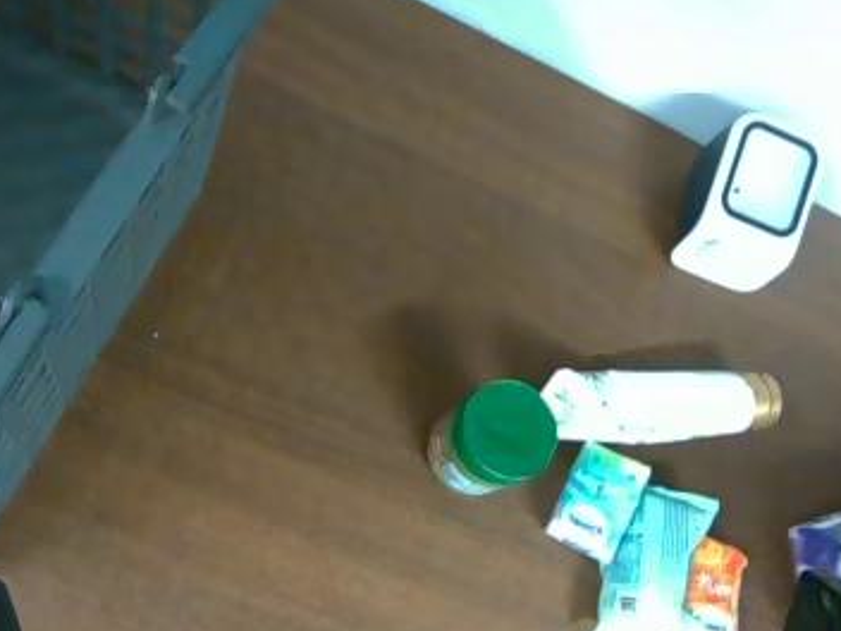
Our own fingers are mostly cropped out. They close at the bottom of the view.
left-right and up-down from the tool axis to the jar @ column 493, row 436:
5cm to the right and 20cm down
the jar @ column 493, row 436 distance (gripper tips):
41cm
